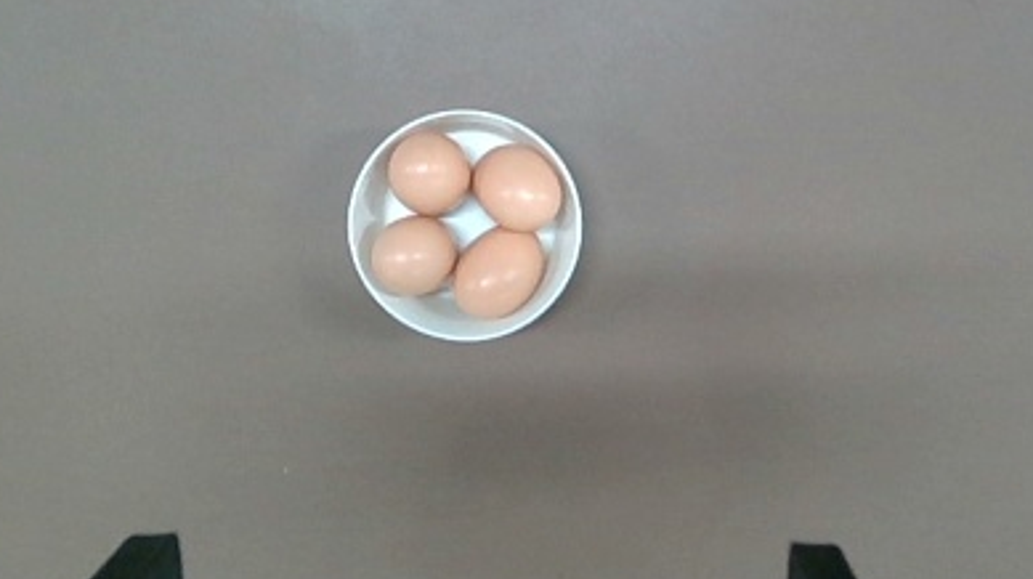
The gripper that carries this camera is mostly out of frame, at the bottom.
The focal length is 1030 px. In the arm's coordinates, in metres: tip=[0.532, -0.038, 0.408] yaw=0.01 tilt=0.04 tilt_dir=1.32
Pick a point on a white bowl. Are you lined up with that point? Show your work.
White bowl: at (476, 131)
Spot straight below the gripper: (527, 250)
Offset right in the picture ≈ -0.026 m
Offset up in the picture ≈ 0.060 m
Picture right, in the arm's axes = (cos(yaw), sin(yaw)) = (cos(0.01), sin(0.01)) = (1.000, 0.010)
Picture up, in the arm's axes = (-sin(yaw), cos(yaw)) = (-0.010, 1.000)
Move = offset right × picture right + offset up × picture up = -0.026 × (1.000, 0.010) + 0.060 × (-0.010, 1.000) = (-0.027, 0.060) m
New position = tip + move = (0.532, -0.038) + (-0.027, 0.060) = (0.505, 0.022) m
Length of the move = √((-0.027)² + 0.060²) = 0.066 m
Lined up (within 0.02 m)? 0.066 ≥ 0.02, so no
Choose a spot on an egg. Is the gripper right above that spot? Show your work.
Egg: at (497, 272)
Spot straight below the gripper: (527, 250)
Offset right in the picture ≈ -0.015 m
Offset up in the picture ≈ -0.010 m
Picture right, in the arm's axes = (cos(yaw), sin(yaw)) = (cos(0.01), sin(0.01)) = (1.000, 0.010)
Picture up, in the arm's axes = (-sin(yaw), cos(yaw)) = (-0.010, 1.000)
Move = offset right × picture right + offset up × picture up = -0.015 × (1.000, 0.010) + (-0.010) × (-0.010, 1.000) = (-0.015, -0.010) m
New position = tip + move = (0.532, -0.038) + (-0.015, -0.010) = (0.517, -0.048) m
Length of the move = √((-0.015)² + (-0.010)²) = 0.018 m
Lined up (within 0.02 m)? 0.018 < 0.02, so yes
